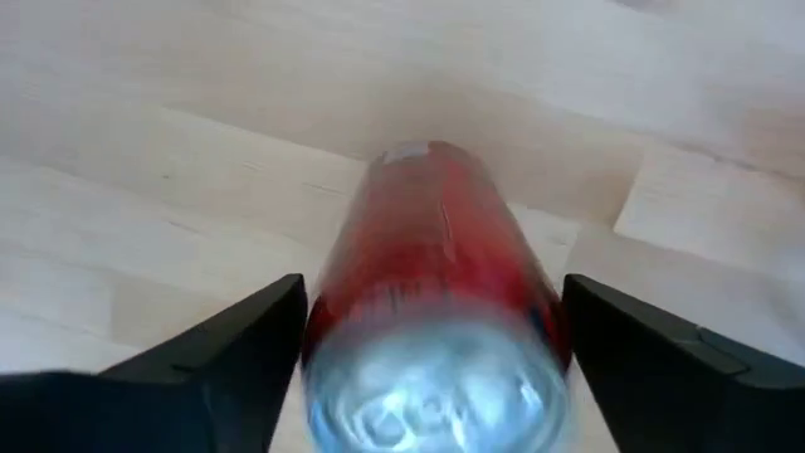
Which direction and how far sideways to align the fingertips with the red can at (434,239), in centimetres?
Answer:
left by 0.3
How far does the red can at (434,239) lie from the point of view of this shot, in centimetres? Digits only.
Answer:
10.4
